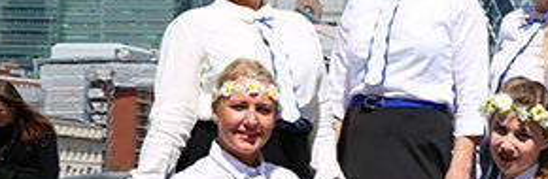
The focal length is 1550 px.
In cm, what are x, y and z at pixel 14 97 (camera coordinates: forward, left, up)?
(841, 139, -4)

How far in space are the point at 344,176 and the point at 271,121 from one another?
419 millimetres

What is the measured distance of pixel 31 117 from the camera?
334 inches

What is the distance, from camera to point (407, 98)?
4.64 m

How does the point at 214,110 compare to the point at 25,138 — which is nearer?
the point at 214,110

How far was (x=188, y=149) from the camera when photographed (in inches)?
184

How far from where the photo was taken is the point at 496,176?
469cm

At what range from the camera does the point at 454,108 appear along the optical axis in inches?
186

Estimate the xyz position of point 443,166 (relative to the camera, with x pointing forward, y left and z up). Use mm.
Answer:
(4618, -506, -232)

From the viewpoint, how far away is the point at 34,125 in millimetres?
8495

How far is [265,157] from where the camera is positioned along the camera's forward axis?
4571 millimetres

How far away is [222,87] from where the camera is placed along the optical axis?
4315 millimetres

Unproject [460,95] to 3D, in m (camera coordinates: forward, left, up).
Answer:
(4.68, -0.57, -0.02)

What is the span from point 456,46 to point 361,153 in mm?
465

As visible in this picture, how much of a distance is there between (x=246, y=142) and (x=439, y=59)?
0.75 m

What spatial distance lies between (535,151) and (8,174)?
4525 millimetres

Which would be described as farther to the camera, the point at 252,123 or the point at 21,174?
the point at 21,174

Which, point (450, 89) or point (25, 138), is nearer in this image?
point (450, 89)

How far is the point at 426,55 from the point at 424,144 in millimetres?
280

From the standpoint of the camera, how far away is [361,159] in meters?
4.58

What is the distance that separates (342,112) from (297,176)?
1.04 feet
